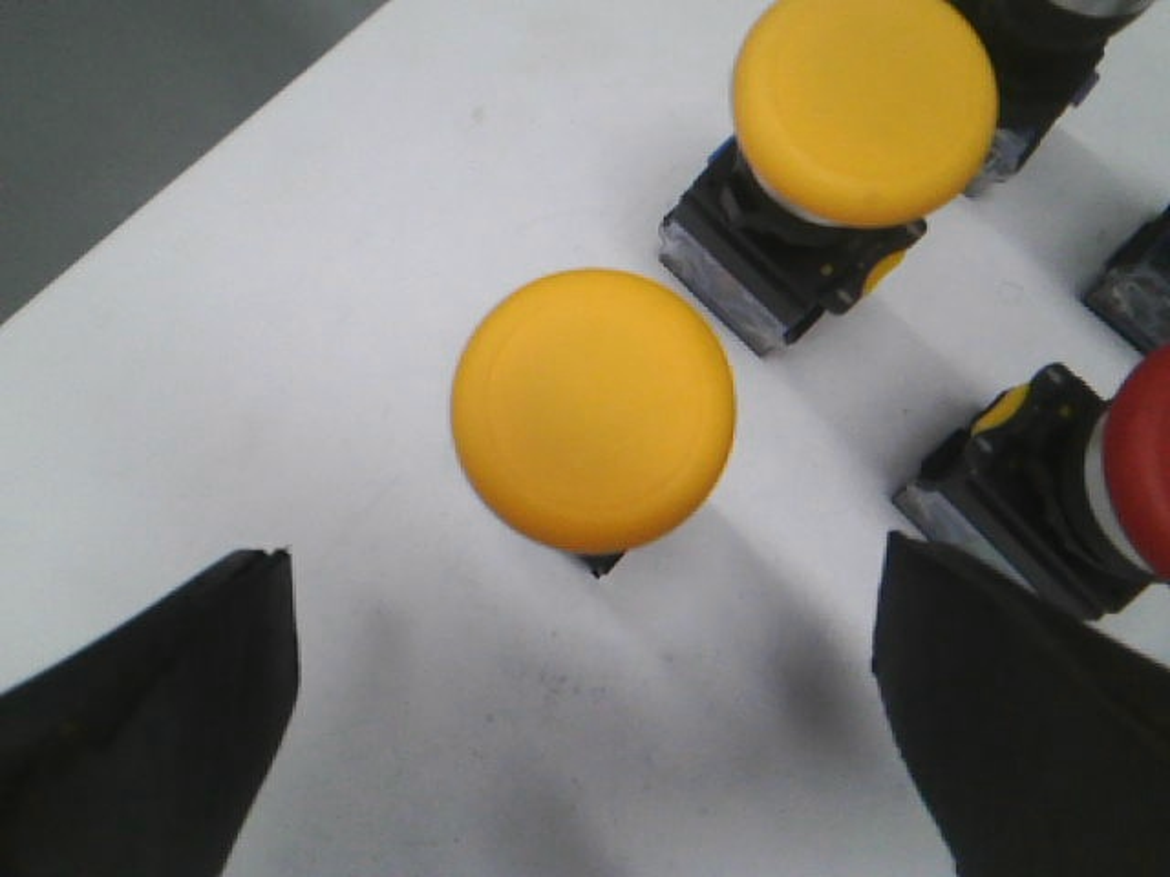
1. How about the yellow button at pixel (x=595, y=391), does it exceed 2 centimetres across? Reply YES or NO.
YES
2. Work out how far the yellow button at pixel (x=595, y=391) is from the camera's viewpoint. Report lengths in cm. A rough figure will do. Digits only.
12
